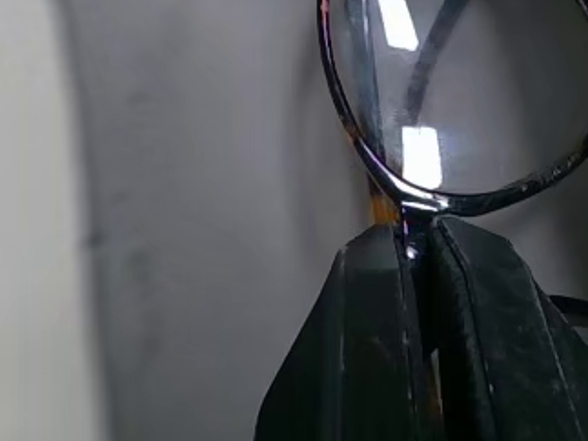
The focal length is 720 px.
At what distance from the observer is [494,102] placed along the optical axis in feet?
0.391

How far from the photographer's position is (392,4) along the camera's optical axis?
123mm

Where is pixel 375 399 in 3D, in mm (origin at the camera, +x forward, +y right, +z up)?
(63, 7, -16)

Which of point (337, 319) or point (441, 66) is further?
point (441, 66)

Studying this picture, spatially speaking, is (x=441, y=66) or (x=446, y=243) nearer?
(x=446, y=243)

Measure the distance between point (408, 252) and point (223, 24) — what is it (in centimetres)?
9.1

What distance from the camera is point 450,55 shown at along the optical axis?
0.122 m

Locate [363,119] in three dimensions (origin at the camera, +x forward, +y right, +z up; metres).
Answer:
(0.120, 0.012, 0.017)

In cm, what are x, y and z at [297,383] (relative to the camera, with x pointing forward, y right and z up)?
(6.8, 0.0, -1.5)

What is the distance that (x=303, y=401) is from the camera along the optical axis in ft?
0.215

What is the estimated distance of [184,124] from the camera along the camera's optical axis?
0.528 ft

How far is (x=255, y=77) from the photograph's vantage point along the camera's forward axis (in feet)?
0.505

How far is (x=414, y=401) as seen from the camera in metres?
0.063

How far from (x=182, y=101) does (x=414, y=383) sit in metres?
0.112

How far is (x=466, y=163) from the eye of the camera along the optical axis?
0.116 meters

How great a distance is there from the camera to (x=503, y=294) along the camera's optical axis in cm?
7.3

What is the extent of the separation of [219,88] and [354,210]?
4.3 cm

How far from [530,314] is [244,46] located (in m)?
0.104

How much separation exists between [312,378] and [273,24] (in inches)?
4.04
